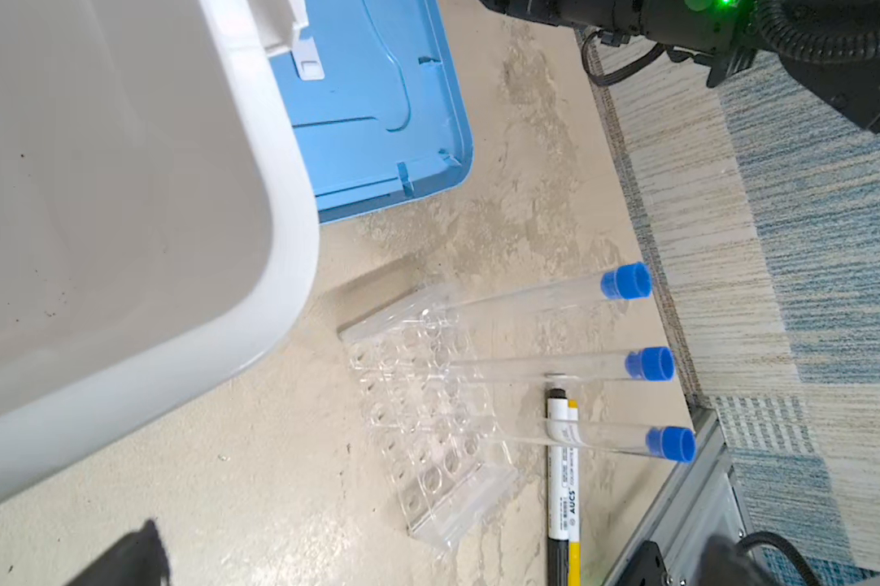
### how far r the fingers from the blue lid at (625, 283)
8 inches.

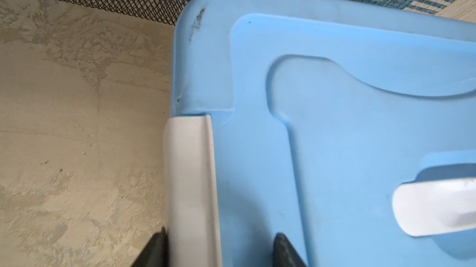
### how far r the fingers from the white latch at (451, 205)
5 inches.

